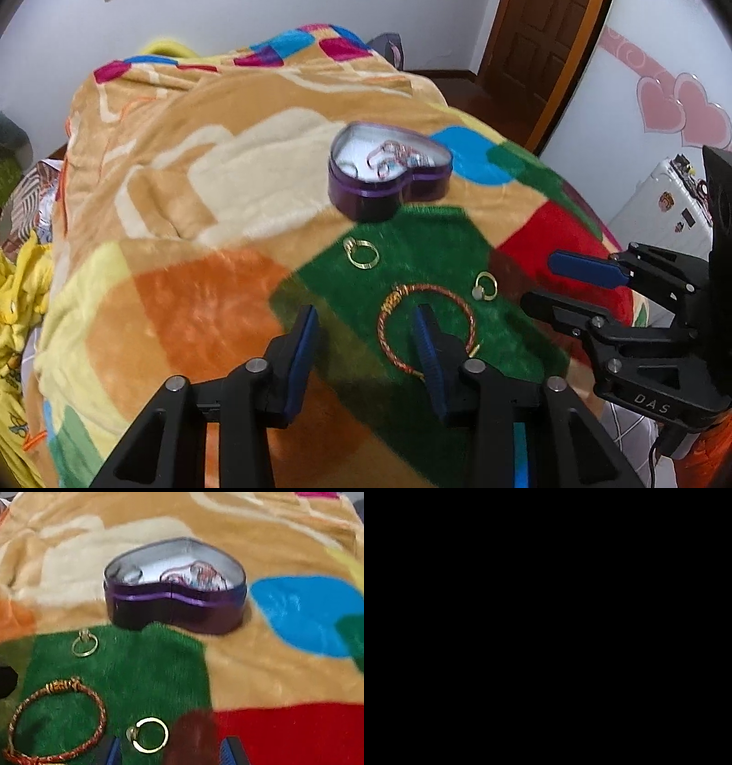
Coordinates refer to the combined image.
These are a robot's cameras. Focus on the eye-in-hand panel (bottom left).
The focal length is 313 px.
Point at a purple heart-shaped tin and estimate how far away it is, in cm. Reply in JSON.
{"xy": [177, 592], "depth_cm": 19.6}
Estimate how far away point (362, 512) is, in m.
1.019
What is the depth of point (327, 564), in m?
0.253
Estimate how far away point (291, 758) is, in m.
0.138
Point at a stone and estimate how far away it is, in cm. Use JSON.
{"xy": [133, 733], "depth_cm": 15.8}
